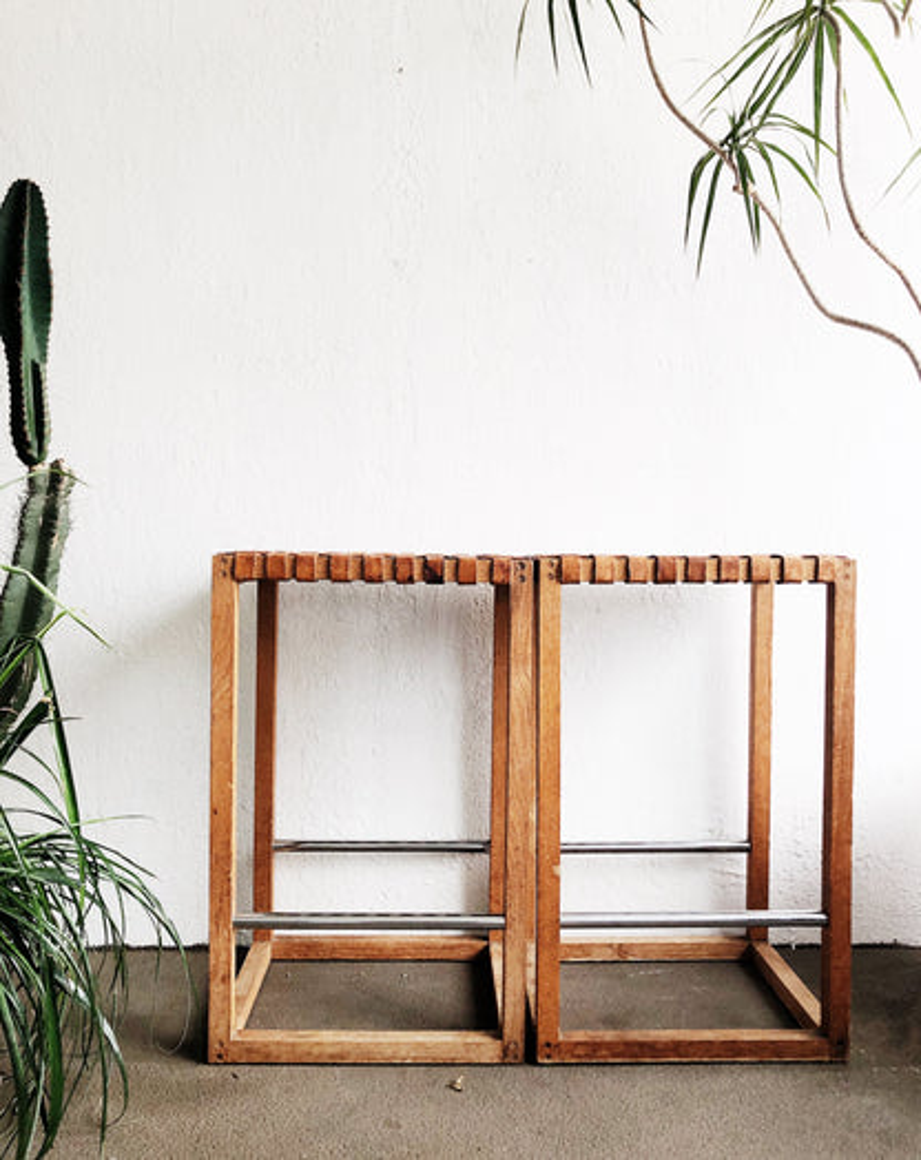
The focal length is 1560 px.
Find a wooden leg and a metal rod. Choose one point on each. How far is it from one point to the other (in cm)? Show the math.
Wooden leg: pixel (222, 809), depth ≈ 200.7 cm
Metal rod: pixel (368, 922), depth ≈ 202.7 cm
Difference in the image plane ≈ 24.0 cm
Depth difference = 202.7 − 200.7 = 2.0 cm
Distance = √(difference in the image plane² + depth difference²) = √(24.0² + 2.0²) = 24.1 cm
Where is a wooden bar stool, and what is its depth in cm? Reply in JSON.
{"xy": [368, 928], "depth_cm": 201.0}
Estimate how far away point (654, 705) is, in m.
2.428
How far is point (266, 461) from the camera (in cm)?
238.4
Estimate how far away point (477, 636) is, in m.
2.417
